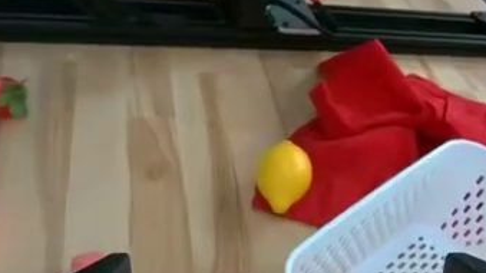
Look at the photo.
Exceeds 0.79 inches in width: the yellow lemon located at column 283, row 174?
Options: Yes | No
Yes
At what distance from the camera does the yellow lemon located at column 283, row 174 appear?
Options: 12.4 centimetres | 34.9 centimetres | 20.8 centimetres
34.9 centimetres
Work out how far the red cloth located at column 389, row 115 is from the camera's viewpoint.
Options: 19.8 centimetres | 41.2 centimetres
41.2 centimetres
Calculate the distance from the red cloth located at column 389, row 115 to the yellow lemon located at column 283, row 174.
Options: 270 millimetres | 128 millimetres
128 millimetres
